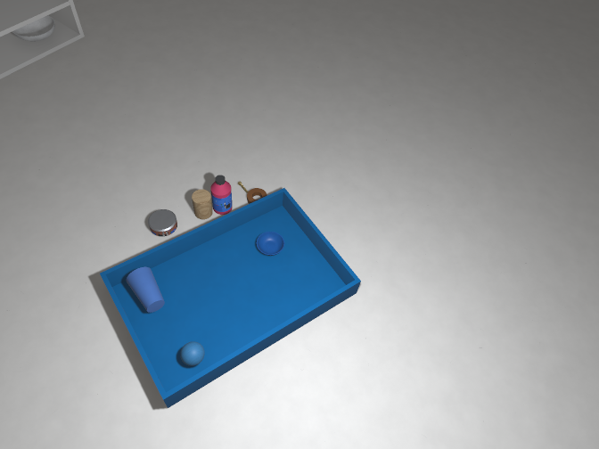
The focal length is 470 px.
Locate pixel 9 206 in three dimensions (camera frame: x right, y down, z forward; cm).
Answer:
(-90.4, -5.7, 149.2)

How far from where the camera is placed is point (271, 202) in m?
1.520

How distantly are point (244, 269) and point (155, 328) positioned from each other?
0.981ft

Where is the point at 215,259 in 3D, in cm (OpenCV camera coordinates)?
(-25.4, 10.6, 143.3)

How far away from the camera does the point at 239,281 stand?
139.5cm

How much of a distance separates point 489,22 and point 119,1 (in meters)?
1.780

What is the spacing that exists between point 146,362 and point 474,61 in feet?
6.113

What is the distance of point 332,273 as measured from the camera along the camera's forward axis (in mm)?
1434

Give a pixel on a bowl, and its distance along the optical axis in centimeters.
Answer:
(270, 243), 147.6 centimeters

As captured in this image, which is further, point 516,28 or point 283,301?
point 516,28

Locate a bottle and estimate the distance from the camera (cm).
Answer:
(221, 195), 145.5 cm

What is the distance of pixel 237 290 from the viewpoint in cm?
137.8

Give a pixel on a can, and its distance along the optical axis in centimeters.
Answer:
(162, 223), 145.6 centimeters

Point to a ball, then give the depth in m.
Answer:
(192, 354), 1.201 m

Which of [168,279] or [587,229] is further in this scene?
[587,229]

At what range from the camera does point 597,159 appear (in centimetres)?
182.7

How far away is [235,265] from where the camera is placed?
1425mm

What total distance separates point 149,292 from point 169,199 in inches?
15.02

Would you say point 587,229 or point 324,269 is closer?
point 324,269

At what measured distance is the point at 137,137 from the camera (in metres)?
1.704

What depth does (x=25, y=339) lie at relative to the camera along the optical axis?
4.110ft
